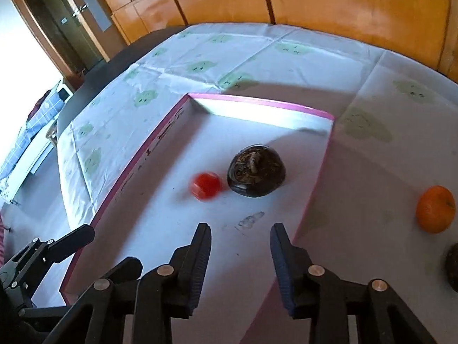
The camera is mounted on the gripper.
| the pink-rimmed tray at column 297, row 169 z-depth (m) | 0.193 |
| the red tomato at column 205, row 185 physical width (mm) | 29 |
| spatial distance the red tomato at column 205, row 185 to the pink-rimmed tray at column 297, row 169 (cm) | 8.5 |
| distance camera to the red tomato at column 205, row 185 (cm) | 19.1 |
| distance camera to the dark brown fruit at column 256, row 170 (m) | 0.173 |
